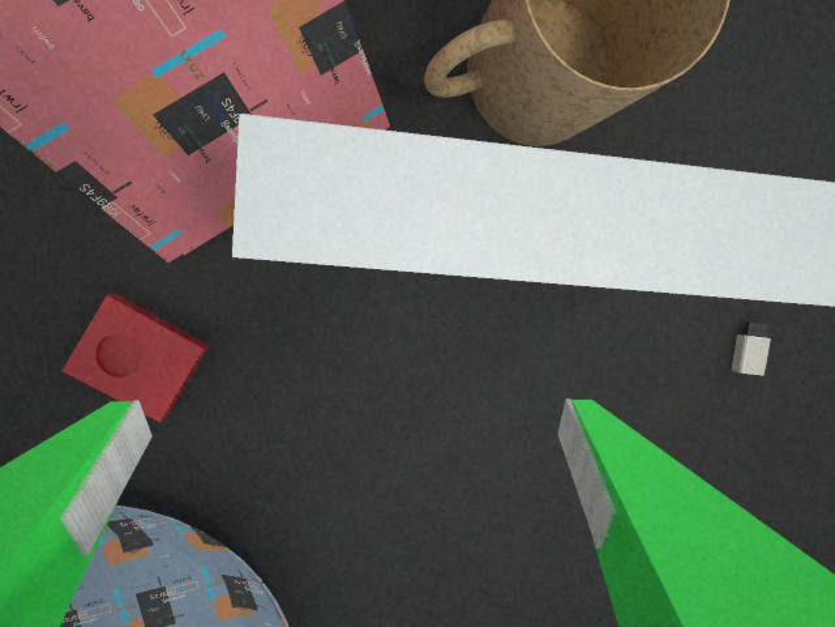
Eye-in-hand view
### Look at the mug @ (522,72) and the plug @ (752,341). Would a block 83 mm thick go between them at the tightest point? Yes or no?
yes

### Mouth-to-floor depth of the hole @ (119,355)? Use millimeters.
5 mm

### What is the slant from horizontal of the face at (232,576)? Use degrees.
37 deg

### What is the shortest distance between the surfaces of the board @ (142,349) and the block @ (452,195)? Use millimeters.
73 mm

